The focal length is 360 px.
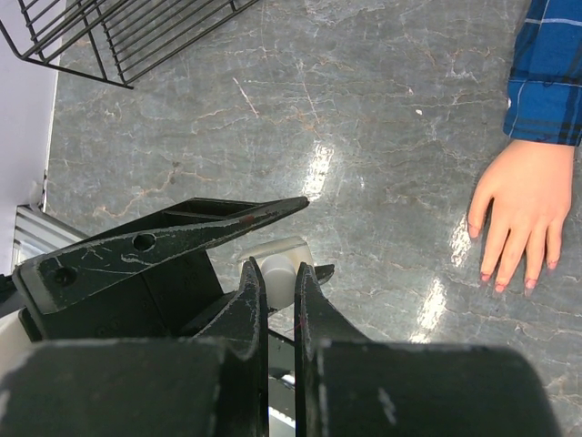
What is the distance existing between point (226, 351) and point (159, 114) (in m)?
0.577

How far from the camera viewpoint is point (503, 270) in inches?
15.49

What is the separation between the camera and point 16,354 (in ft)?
0.473

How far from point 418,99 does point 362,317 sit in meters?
0.286

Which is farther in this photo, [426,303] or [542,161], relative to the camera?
[426,303]

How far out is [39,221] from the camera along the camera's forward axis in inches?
26.73

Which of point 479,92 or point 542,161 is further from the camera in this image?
point 479,92

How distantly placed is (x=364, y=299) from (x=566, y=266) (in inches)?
9.10

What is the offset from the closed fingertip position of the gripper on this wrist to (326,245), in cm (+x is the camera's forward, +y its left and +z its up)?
(33.7, -5.2, -1.5)

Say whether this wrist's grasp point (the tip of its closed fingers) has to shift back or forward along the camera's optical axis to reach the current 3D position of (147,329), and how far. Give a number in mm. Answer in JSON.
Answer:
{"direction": "forward", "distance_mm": 31}

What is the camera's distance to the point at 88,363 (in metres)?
0.033

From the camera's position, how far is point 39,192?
0.687m

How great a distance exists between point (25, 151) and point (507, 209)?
798 millimetres

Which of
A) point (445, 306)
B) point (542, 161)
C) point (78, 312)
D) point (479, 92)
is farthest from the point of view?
point (445, 306)

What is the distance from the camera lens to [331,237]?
48.1cm

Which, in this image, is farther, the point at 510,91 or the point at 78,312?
the point at 510,91

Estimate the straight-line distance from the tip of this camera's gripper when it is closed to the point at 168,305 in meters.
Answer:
0.082

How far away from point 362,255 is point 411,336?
123 millimetres

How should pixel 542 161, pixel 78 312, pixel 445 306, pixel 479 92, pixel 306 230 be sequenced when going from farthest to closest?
pixel 306 230, pixel 445 306, pixel 479 92, pixel 542 161, pixel 78 312

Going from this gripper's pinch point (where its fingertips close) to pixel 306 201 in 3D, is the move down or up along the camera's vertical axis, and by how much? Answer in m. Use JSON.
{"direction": "up", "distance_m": 0.030}

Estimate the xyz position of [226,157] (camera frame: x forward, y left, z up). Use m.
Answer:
(0.522, 0.092, 0.090)

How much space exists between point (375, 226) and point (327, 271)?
285 millimetres

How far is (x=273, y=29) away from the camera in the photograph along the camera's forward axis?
46.9cm

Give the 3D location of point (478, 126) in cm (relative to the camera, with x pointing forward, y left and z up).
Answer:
(40.0, -21.5, 10.5)

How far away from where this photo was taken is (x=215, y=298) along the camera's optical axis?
22.5 centimetres

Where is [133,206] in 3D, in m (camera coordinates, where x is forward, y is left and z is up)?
(0.599, 0.264, 0.022)

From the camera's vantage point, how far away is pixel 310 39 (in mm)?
453
